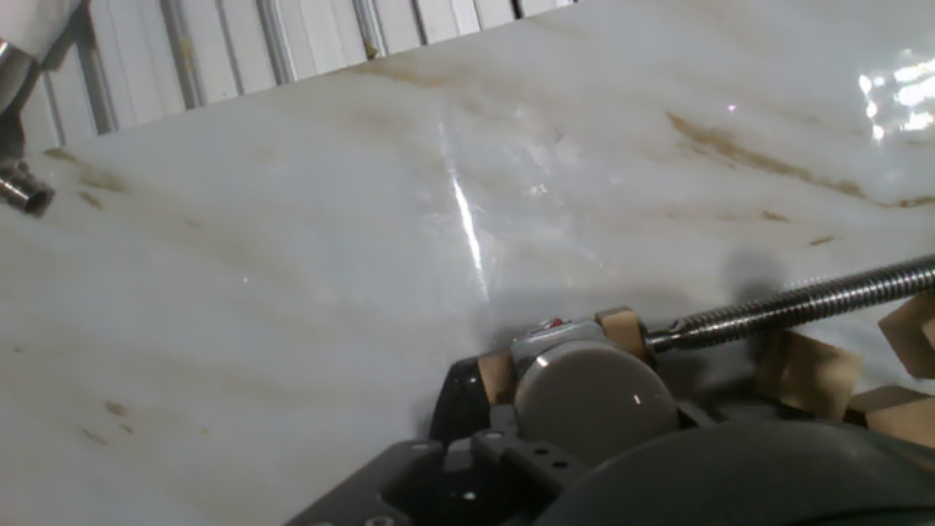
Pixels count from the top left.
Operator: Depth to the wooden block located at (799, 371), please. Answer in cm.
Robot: 27.8
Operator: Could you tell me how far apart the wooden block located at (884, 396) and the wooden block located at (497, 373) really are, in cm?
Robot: 17.2
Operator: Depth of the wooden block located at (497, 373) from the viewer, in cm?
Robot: 27.7
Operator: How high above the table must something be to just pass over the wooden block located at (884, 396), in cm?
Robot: 2.3
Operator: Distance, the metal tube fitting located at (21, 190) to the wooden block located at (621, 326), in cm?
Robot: 27.9
